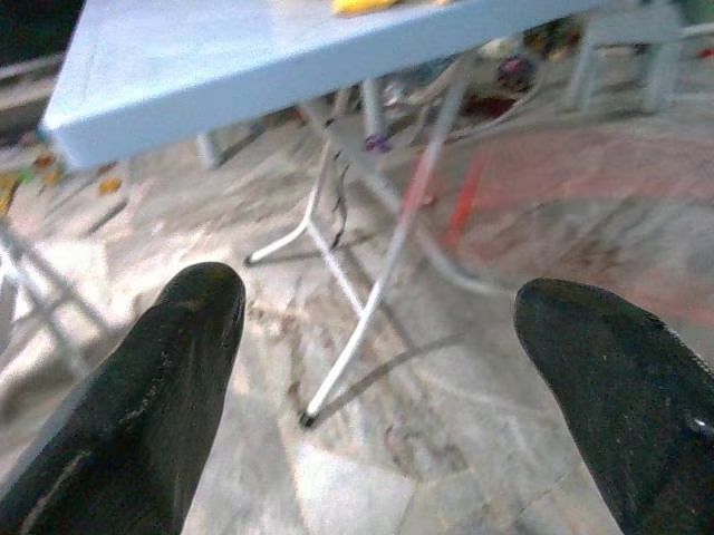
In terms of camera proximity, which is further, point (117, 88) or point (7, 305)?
point (7, 305)

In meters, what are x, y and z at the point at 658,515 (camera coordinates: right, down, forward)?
(0.042, 0.035, 0.063)

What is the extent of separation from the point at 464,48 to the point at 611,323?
42.7 cm

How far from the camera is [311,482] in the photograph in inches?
33.19

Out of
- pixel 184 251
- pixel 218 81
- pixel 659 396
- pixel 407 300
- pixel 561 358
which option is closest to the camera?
pixel 659 396

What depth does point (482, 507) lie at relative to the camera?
0.778 metres

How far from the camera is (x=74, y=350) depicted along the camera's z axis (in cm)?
84.3

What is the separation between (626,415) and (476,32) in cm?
44.1

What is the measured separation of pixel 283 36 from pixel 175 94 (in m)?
0.107

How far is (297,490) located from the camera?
83.5 cm

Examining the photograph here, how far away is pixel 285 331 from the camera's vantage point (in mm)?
1113

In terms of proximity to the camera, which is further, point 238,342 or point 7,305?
point 7,305

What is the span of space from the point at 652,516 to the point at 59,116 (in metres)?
0.428

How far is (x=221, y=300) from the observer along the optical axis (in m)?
0.086

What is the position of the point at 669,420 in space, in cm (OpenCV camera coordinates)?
(4.1, 2.1, 6.0)

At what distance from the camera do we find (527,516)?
2.495 feet

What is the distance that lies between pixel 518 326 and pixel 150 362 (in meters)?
0.077

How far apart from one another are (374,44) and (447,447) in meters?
0.723

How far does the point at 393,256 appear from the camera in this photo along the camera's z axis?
820mm

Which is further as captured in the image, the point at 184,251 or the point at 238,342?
the point at 184,251

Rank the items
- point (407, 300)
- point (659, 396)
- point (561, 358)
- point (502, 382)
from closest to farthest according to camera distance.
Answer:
point (659, 396), point (561, 358), point (502, 382), point (407, 300)

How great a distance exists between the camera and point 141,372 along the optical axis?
0.199 ft

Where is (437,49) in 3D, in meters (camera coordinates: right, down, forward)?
(0.072, -0.204, 0.423)
